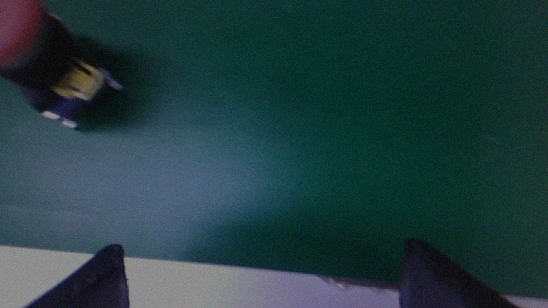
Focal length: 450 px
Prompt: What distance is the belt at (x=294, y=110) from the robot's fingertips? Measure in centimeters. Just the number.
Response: 10.6

